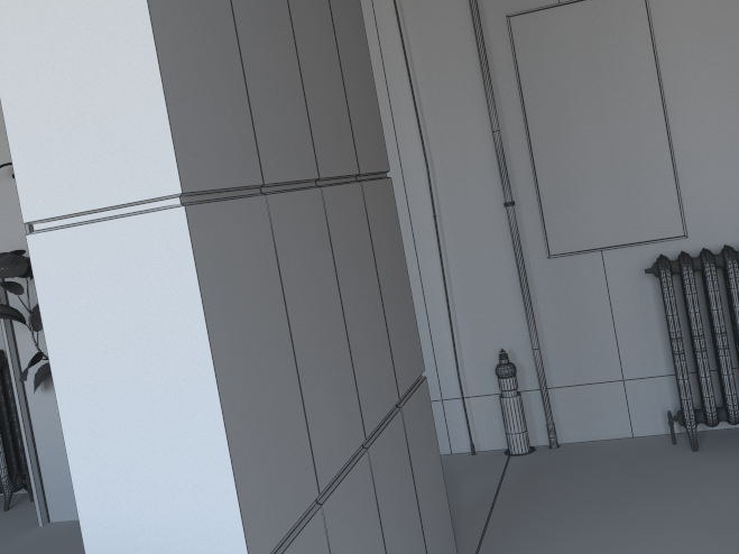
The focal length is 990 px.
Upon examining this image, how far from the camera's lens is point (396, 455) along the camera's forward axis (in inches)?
135

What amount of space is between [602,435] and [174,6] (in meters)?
4.06

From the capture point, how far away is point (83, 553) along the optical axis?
503cm

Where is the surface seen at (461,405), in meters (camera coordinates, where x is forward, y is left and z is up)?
(5.70, -0.52, -0.72)

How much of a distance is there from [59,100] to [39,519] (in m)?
4.14

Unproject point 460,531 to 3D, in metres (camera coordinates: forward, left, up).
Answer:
(4.50, -0.40, -1.12)

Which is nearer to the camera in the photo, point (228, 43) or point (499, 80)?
point (228, 43)

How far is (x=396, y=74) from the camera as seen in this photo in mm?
5551

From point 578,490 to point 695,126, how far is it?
1.97 meters

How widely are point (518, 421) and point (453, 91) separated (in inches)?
72.3

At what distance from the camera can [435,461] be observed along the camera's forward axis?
4012 millimetres

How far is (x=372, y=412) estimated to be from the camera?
10.6 feet

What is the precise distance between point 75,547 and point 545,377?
267 cm

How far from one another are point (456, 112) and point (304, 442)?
130 inches

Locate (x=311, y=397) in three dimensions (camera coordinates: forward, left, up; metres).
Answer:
(2.66, 0.16, -0.32)

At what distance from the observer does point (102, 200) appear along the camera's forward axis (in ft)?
6.87

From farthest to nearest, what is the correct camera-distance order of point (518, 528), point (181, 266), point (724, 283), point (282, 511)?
point (724, 283) > point (518, 528) > point (282, 511) > point (181, 266)

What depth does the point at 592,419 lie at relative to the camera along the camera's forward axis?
18.2 feet

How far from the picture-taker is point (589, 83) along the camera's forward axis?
209 inches

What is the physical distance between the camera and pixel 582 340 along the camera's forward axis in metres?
5.50

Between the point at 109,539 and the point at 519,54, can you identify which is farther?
the point at 519,54

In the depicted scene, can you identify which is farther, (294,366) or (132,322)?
(294,366)

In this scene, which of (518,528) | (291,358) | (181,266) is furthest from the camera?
(518,528)
